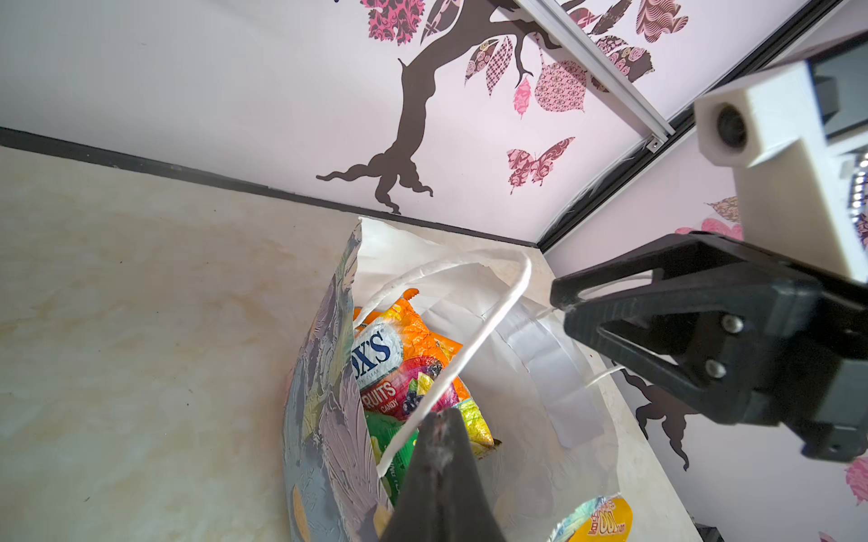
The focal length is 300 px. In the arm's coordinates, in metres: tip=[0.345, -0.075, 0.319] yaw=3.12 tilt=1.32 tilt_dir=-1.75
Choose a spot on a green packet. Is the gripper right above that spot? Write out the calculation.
Green packet: pixel (384, 426)
Spot straight below the gripper: (365, 479)
Error right in the picture ≈ 0.026 m
Error up in the picture ≈ 0.040 m
Picture right, in the arm's axes = (cos(yaw), sin(yaw)) = (cos(3.12), sin(3.12)) = (-1.000, 0.022)
Picture up, in the arm's axes = (-sin(yaw), cos(yaw)) = (-0.022, -1.000)
Move = error right · picture right + error up · picture up = 0.026 · (-1.000, 0.022) + 0.040 · (-0.022, -1.000) = (-0.027, -0.039) m
New position = tip + move = (0.345, -0.075) + (-0.027, -0.039) = (0.318, -0.114) m
Distance to move = √((-0.027)² + (-0.039)²) = 0.047 m
Lined up (within 0.02 m)? 0.047 ≥ 0.02, so no
